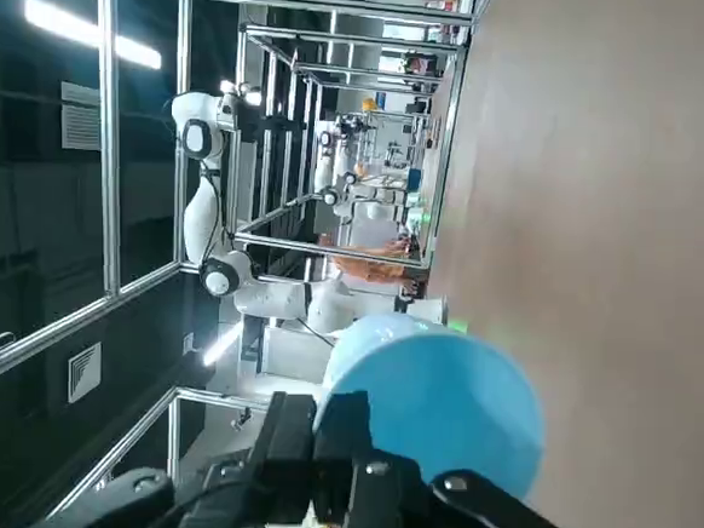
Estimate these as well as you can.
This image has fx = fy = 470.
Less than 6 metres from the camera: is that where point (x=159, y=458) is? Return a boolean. True
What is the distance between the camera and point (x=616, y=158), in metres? 0.406 metres.
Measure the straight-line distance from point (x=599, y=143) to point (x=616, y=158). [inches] 2.0 inches.
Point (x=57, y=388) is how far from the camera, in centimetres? 332.2 centimetres.
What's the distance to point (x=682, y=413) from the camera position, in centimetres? 26.7 centimetres.
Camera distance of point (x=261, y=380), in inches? 193.5 inches.
